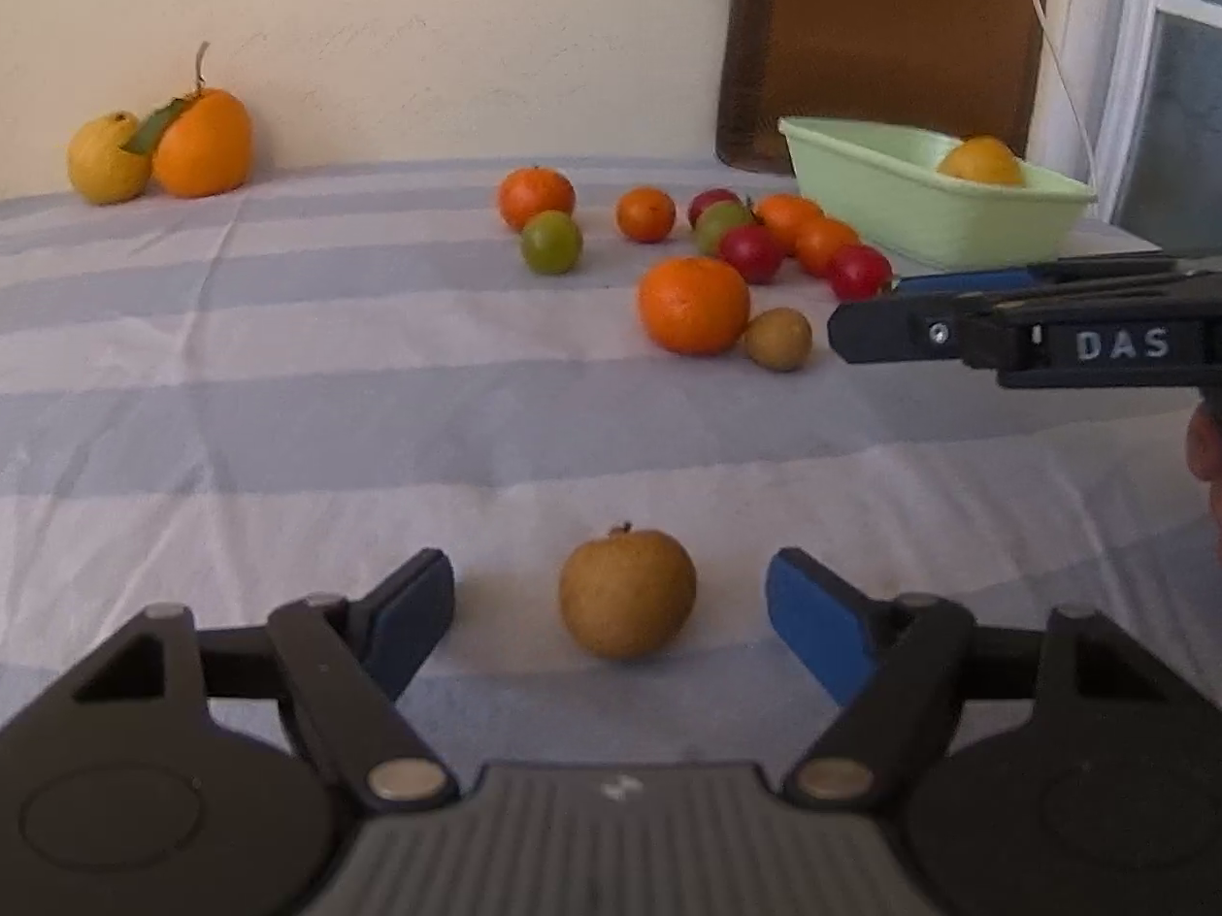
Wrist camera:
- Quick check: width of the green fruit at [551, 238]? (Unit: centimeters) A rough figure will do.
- 3 centimeters.
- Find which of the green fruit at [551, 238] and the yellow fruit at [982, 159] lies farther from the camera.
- The yellow fruit.
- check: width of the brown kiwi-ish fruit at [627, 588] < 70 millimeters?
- Yes.
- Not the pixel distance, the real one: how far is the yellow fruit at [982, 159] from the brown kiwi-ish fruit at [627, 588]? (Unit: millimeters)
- 408 millimeters.
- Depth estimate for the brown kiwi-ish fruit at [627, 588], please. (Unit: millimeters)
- 141 millimeters.
